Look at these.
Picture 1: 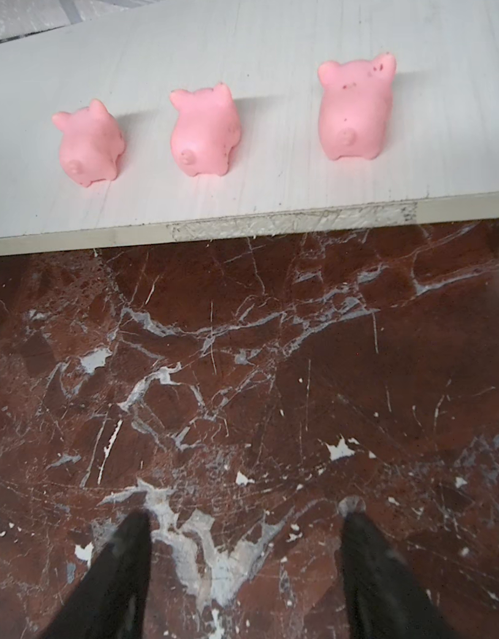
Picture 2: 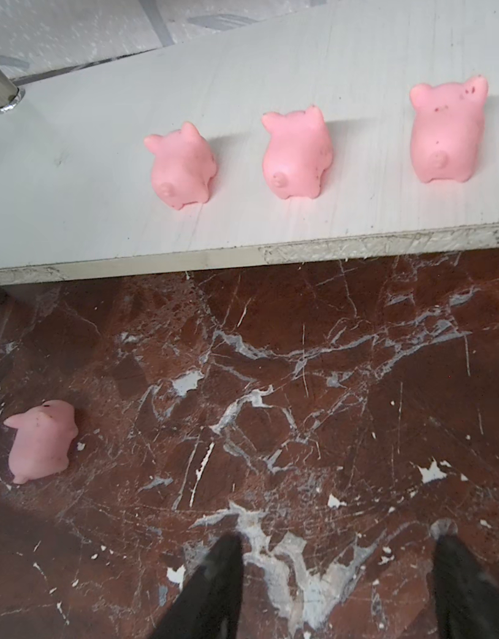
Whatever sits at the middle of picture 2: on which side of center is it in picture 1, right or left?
left
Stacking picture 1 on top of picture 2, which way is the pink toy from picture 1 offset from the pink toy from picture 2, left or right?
left
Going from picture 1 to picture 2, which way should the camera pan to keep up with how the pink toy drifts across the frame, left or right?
right
